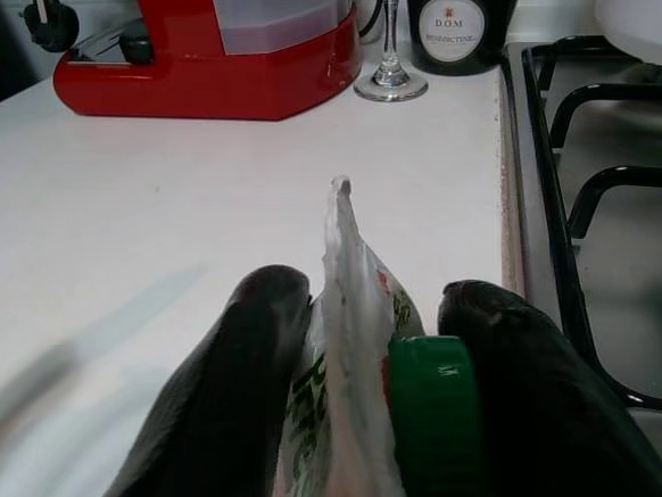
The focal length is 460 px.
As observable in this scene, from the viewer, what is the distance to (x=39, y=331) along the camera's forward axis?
8.18 inches

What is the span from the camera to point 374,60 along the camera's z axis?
42.2 cm

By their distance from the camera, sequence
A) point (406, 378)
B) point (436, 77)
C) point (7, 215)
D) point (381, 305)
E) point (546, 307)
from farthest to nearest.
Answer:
point (436, 77) → point (7, 215) → point (546, 307) → point (381, 305) → point (406, 378)

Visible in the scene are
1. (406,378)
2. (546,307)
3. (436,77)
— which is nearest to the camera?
(406,378)

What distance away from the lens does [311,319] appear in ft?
0.292

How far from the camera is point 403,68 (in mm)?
398

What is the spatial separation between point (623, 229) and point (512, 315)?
0.537 ft

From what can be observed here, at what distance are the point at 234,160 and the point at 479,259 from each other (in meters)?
0.186

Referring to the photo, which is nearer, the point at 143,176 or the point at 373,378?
the point at 373,378

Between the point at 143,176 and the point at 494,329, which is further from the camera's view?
the point at 143,176

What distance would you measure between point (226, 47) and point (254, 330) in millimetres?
318

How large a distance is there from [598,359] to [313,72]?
0.297 meters

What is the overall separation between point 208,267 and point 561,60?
13.12 inches

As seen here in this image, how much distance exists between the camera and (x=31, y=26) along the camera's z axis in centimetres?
41.1

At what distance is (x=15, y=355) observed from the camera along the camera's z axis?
0.198m

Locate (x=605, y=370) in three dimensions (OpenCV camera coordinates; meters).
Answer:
(0.090, 0.040, 0.149)

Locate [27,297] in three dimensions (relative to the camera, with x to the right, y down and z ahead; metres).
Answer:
(-0.149, 0.024, 0.227)

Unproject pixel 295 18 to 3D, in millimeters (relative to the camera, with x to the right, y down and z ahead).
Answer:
(-26, -168, 336)

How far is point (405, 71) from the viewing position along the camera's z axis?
1.337ft

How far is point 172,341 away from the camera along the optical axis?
7.74 inches

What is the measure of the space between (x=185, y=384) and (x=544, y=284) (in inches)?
6.42

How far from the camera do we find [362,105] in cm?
37.8

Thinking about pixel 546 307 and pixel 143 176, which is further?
pixel 143 176
